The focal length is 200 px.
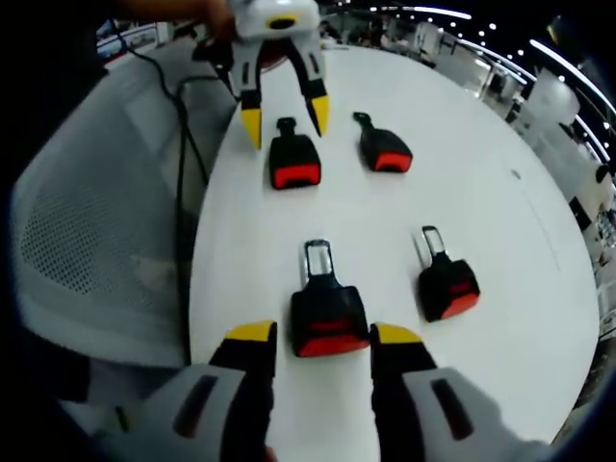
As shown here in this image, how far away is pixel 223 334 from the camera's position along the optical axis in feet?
0.419

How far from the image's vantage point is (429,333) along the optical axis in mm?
133

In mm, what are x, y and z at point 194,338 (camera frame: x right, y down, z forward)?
(-92, 78, 123)

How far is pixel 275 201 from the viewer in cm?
19.0

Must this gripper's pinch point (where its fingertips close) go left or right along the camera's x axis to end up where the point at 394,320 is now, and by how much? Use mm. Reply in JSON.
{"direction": "right", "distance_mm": 58}

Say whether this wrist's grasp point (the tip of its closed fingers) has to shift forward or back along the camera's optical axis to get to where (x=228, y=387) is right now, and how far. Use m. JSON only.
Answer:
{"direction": "back", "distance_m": 0.077}

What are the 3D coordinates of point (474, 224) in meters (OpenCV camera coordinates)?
(0.195, -0.014, 0.193)

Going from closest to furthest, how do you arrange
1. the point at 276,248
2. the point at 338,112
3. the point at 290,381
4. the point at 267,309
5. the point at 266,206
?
1. the point at 290,381
2. the point at 267,309
3. the point at 276,248
4. the point at 266,206
5. the point at 338,112

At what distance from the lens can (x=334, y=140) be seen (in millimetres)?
249

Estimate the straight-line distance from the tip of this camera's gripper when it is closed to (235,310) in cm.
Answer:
6.5

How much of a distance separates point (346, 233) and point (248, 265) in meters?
0.087

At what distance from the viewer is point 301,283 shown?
0.499ft

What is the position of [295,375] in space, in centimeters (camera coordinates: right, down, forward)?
(-1.3, 9.7, 11.7)

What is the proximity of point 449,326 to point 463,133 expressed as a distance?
433mm

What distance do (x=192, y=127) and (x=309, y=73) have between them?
0.179m

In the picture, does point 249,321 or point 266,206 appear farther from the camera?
point 266,206

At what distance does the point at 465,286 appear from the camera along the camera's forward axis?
0.125 meters

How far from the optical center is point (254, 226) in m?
0.175

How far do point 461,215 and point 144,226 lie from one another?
1.075 feet

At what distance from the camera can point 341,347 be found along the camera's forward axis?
0.357ft

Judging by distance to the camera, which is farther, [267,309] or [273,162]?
[273,162]

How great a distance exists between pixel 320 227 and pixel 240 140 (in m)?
0.175

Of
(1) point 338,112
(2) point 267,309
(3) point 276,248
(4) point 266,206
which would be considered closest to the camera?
(2) point 267,309

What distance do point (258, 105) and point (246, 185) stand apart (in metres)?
0.086

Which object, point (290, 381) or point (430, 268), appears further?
point (430, 268)

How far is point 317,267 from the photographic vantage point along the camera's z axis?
0.521 feet

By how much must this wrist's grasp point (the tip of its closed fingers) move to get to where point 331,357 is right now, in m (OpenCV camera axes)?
(0.008, 0.023, 0.000)
